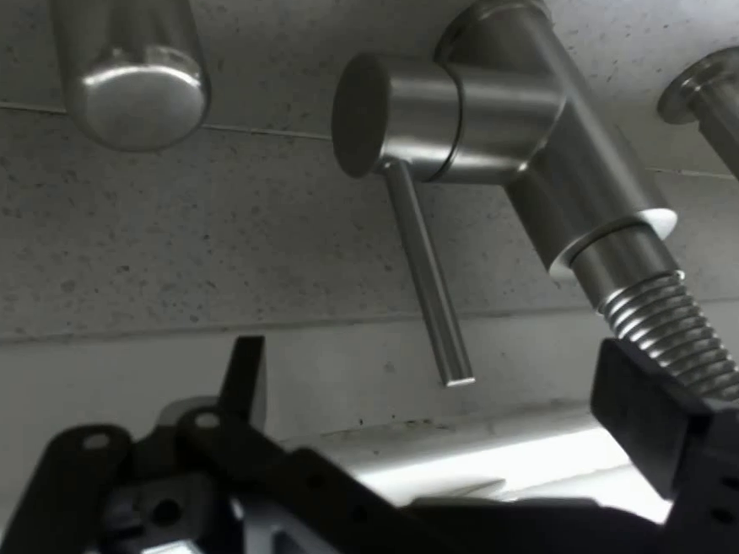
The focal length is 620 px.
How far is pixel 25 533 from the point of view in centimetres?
8.1

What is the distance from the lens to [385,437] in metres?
0.200

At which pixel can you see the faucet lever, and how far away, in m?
(428, 275), 0.198 m

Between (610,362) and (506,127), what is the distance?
0.105 m

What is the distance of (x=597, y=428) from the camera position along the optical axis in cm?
24.4

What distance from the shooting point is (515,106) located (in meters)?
0.231

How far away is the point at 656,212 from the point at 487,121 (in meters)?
0.066

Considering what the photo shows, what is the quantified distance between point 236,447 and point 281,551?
0.018 meters

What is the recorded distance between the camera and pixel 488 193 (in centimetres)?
34.0

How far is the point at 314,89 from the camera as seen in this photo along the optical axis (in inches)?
10.95

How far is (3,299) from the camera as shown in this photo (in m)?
0.190

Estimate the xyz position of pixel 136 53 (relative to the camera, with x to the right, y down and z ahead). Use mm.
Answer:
(-62, -60, 161)

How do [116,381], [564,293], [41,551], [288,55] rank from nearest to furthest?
[41,551], [116,381], [288,55], [564,293]

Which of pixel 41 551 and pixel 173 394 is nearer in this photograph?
pixel 41 551

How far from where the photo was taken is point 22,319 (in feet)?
0.621

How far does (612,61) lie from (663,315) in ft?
0.563

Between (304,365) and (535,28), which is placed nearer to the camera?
(304,365)

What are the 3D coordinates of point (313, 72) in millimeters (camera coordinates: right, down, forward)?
(-25, -89, 269)
